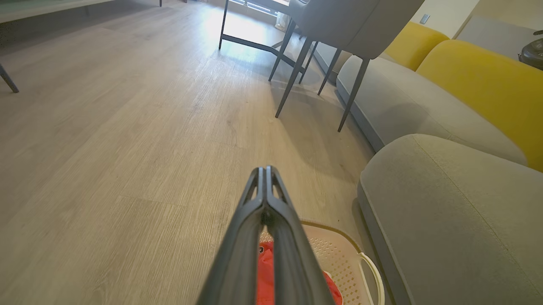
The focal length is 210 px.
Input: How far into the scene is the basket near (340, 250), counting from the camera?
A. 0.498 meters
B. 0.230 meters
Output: A. 0.498 meters
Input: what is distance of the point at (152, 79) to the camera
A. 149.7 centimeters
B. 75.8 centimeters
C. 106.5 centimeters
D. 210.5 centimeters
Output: C. 106.5 centimeters
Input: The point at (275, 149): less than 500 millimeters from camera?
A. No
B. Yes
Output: A. No
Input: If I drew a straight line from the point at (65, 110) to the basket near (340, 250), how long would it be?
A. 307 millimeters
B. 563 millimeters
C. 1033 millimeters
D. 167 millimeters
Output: C. 1033 millimeters
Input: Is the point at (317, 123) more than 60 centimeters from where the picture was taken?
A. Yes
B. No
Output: A. Yes
